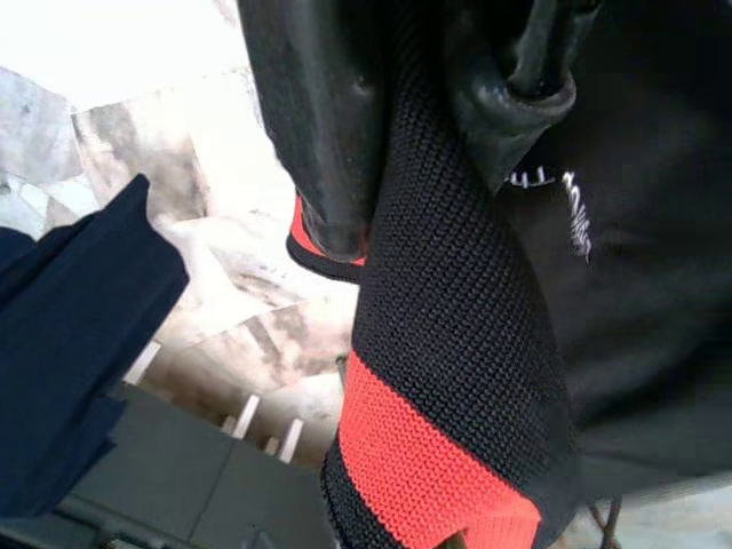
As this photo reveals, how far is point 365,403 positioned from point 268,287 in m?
1.25

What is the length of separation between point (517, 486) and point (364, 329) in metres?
0.03

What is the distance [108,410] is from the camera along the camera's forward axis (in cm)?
89.6

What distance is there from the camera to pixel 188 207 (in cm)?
114.7

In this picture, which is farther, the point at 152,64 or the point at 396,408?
the point at 152,64

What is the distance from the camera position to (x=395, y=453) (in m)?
0.06

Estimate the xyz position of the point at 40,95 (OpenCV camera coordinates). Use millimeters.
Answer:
(-736, -426, 1029)

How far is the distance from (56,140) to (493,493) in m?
1.35

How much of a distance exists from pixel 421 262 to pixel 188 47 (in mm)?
1000

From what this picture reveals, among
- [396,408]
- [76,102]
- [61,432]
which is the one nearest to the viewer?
[396,408]

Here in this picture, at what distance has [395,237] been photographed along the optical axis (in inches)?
2.37

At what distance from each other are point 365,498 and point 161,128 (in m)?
1.11

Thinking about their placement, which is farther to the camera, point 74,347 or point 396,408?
point 74,347

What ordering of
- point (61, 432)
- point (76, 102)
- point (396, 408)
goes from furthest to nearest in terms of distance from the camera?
point (76, 102), point (61, 432), point (396, 408)

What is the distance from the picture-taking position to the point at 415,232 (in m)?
0.06

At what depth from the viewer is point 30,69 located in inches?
39.08

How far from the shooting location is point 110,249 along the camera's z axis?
89.5cm

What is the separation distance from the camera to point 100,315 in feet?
2.88

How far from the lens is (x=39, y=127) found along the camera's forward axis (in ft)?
3.58

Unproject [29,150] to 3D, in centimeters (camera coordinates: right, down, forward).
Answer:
(-85.2, -33.6, 114.9)

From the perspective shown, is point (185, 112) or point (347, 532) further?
point (185, 112)

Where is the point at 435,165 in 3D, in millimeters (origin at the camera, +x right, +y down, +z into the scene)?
(9, -15, 57)

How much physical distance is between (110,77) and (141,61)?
9.4cm
